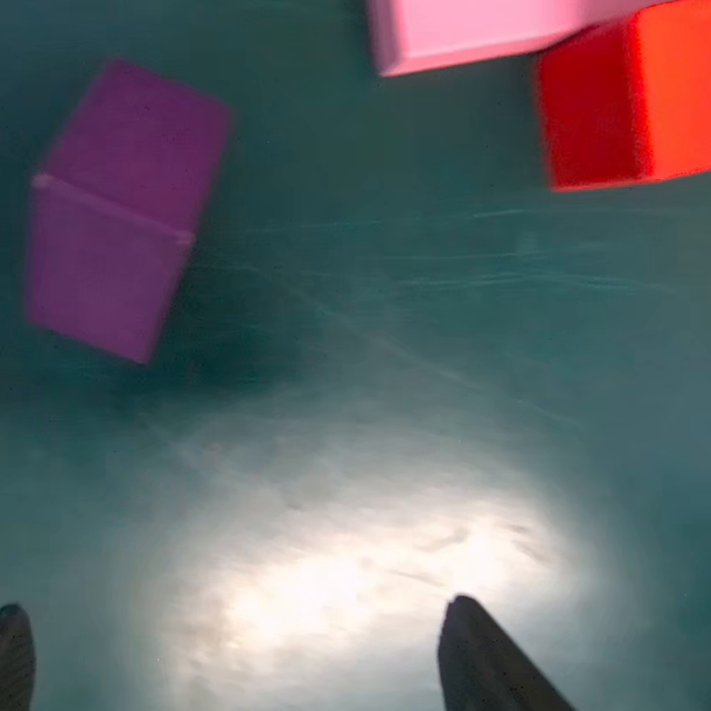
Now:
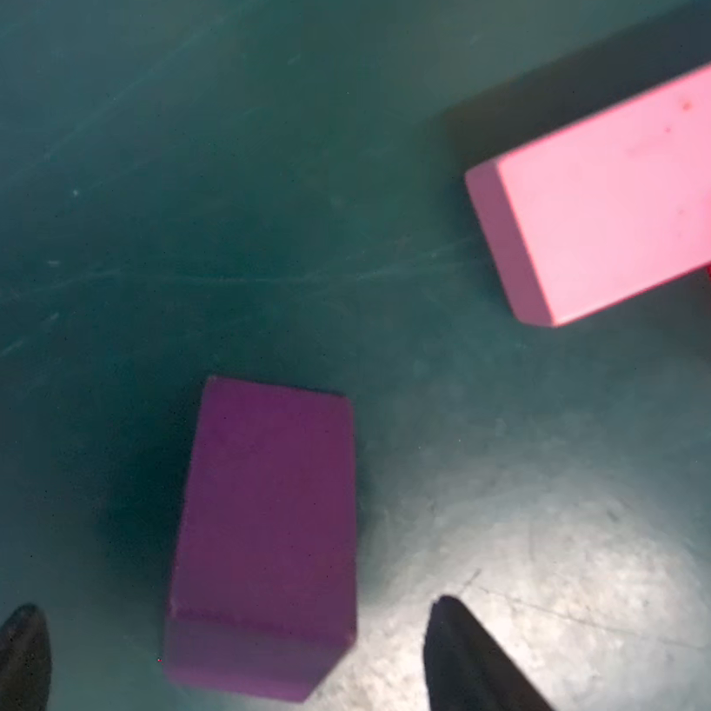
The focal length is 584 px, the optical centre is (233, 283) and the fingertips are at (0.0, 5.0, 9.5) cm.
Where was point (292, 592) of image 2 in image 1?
[152, 195]
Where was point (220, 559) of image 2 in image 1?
[93, 160]
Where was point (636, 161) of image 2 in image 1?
out of view
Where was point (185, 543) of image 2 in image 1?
[65, 142]
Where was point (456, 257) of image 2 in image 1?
[341, 9]
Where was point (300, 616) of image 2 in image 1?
[154, 212]
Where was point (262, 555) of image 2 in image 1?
[131, 166]
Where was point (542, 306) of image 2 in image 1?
[400, 40]
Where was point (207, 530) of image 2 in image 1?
[86, 138]
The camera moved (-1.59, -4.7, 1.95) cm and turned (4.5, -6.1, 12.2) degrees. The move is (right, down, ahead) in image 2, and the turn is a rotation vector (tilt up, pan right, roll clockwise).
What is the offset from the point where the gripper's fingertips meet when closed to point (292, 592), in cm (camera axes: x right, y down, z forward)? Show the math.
Match in image 1: (152, 195)
Lens distortion: small, but non-square pixels can throw off triangulation
Estimated depth ≈ 9.0 cm
Right of the camera ≈ 0.9 cm
Down from the camera ≈ 4.4 cm
Offset = (right, down, depth) − fingertips = (0.9, 4.4, 9.0) − (0.0, 5.0, 9.5) = (0.9, -0.6, -0.5) cm
Between the fingers? yes
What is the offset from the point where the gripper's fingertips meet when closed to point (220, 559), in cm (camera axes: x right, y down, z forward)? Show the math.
Match in image 1: (93, 160)
Lens distortion: small, but non-square pixels can throw off triangulation
Estimated depth ≈ 9.1 cm
Right of the camera ≈ -0.2 cm
Down from the camera ≈ 4.0 cm
Offset = (right, down, depth) − fingertips = (-0.2, 4.0, 9.1) − (0.0, 5.0, 9.5) = (-0.2, -1.0, -0.4) cm
Between the fingers? maybe
